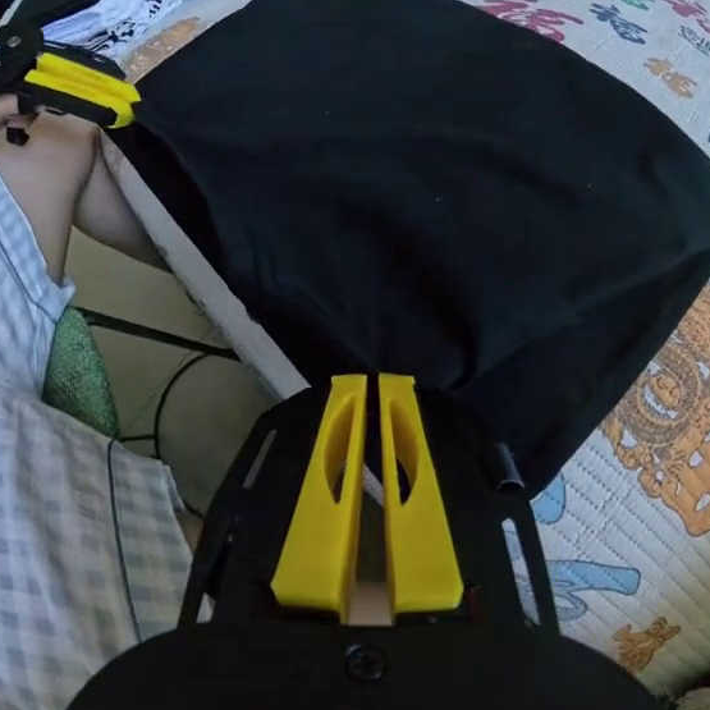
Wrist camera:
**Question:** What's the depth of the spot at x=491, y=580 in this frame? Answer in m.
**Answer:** Somewhere near 0.056 meters.

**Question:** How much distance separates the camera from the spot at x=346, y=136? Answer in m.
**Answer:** Its depth is about 0.226 meters.

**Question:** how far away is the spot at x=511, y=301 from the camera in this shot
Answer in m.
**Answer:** I'd estimate 0.191 meters.

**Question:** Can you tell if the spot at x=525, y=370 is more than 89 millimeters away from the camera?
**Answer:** Yes.

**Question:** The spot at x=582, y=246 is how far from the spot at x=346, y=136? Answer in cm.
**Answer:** Just about 17.1 centimeters.

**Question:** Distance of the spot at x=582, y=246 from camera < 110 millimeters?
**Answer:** No.

